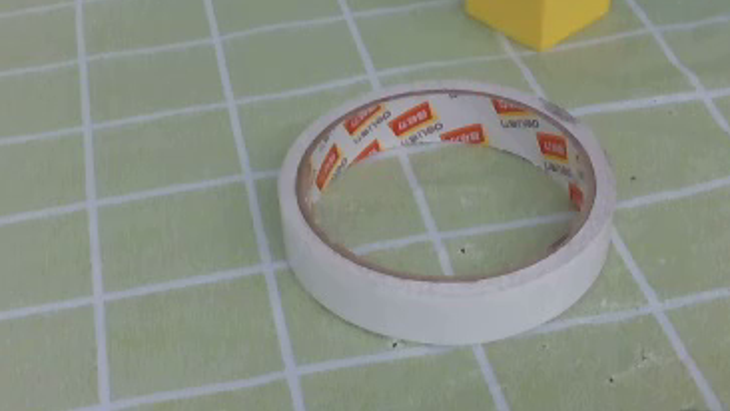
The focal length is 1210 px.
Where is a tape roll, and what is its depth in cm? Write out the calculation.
Position in the image: (443, 310)
Endpoints: (282, 213), (613, 213)
Span in pixels = 613 - 282 = 331 px
Real span ~ 9.0 cm
Distance = focal length * real span / span in pixels = 1210 * 9.0 / 331 = 32.9 cm
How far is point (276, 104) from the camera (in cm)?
41.0
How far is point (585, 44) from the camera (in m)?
0.418
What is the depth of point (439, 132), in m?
0.381
